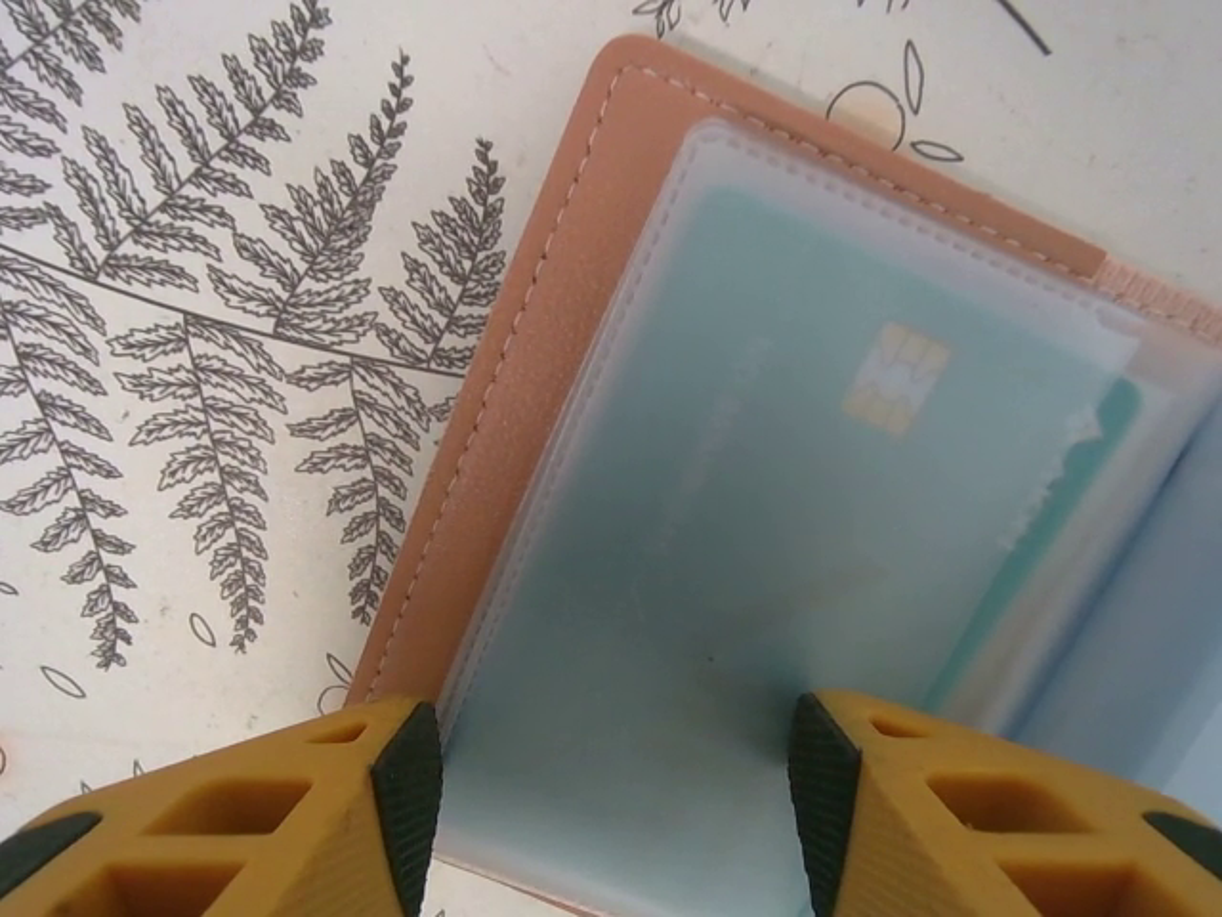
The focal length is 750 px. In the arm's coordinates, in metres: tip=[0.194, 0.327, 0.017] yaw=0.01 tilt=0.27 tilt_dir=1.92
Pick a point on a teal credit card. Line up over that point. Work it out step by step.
Teal credit card: pixel (821, 459)
Where the gripper would land: (617, 731)
Offset right in the picture: about 0.023 m
Offset up in the picture: about 0.036 m
Picture right, in the arm's axes = (cos(yaw), sin(yaw)) = (cos(0.01), sin(0.01)) = (1.000, 0.010)
Picture up, in the arm's axes = (-sin(yaw), cos(yaw)) = (-0.010, 1.000)
Move = offset right * picture right + offset up * picture up = 0.023 * (1.000, 0.010) + 0.036 * (-0.010, 1.000) = (0.023, 0.036) m
New position = tip + move = (0.194, 0.327) + (0.023, 0.036) = (0.217, 0.363) m
Length of the move = sqrt(0.023^2 + 0.036^2) = 0.043 m
Lined up already (within 0.02 m)? 0.043 >= 0.02, so no
